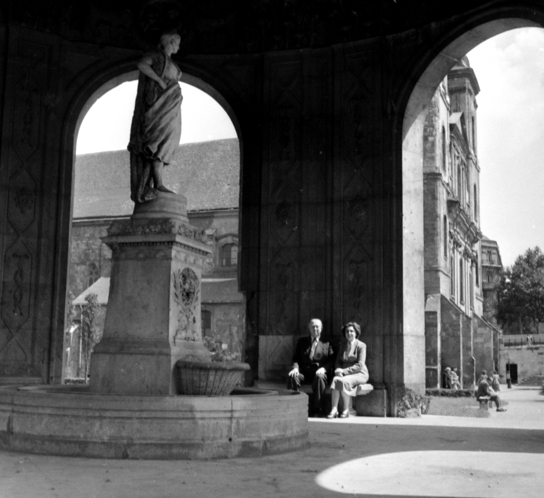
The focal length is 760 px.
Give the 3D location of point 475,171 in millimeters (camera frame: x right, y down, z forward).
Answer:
(13449, -5119, 50458)

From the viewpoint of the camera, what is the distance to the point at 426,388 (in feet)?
99.9

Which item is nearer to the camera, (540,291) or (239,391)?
(239,391)

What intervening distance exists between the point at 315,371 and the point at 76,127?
6361 millimetres

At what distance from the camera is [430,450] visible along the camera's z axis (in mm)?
7766

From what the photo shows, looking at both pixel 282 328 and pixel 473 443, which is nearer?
pixel 473 443

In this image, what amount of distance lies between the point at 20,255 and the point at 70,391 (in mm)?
5151

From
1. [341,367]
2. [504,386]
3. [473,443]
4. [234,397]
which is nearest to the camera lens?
[234,397]

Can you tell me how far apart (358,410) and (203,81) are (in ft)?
22.0

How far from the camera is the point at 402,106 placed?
43.1 ft

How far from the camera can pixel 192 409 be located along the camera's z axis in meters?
6.75

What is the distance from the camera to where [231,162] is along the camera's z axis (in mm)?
45459

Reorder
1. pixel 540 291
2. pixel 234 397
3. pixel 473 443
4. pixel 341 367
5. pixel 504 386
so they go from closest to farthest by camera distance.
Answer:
pixel 234 397 → pixel 473 443 → pixel 341 367 → pixel 504 386 → pixel 540 291

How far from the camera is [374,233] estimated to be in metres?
13.0

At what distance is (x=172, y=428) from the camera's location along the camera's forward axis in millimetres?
6721

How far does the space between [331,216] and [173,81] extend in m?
5.22

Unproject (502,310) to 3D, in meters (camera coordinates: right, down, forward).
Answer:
(22.07, 5.90, 72.95)

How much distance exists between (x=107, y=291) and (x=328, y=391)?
115 ft

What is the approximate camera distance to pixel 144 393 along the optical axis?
775 cm

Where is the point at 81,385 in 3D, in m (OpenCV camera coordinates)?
(-2.38, 1.71, 9.51)

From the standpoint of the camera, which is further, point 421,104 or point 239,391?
point 421,104

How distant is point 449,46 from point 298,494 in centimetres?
938

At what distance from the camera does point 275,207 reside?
13676mm
